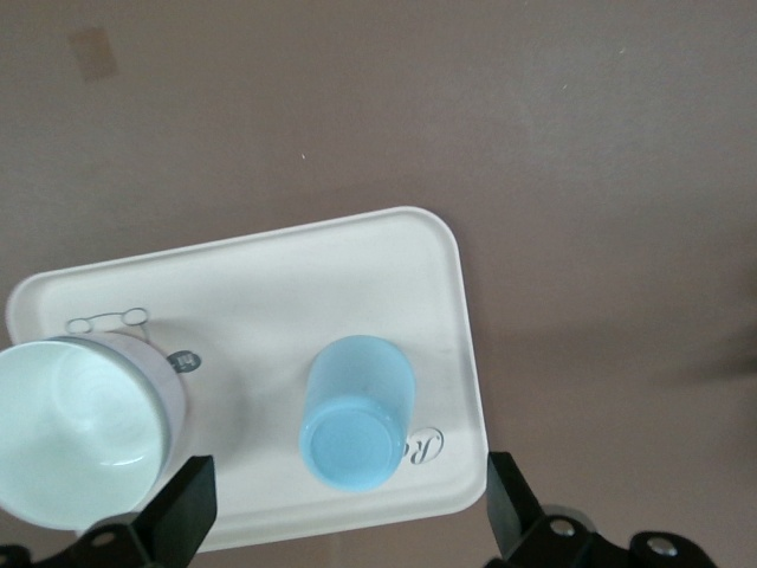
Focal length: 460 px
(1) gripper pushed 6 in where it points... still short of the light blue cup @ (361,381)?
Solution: no
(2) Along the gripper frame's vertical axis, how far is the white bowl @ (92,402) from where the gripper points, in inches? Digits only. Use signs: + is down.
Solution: 1.1
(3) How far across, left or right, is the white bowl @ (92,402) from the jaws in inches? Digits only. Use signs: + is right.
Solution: -7.3
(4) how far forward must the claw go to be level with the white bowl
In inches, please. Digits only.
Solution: 5.6
